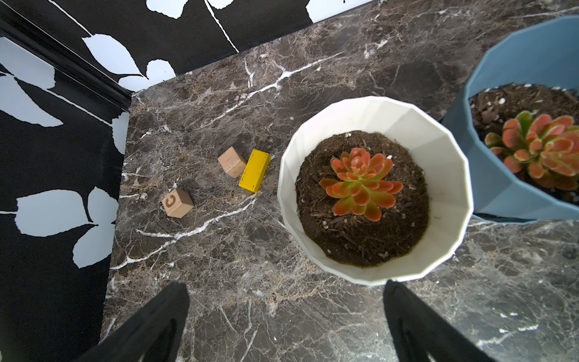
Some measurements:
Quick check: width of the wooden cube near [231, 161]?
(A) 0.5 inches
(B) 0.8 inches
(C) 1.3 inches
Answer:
C
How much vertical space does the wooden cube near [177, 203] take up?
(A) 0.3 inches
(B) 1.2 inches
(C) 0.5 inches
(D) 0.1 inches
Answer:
B
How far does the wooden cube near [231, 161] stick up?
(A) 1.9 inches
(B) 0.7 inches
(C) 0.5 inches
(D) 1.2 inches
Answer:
D
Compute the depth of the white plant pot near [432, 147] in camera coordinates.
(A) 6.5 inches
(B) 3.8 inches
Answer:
A
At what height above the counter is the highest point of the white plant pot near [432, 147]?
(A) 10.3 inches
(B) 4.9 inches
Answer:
B
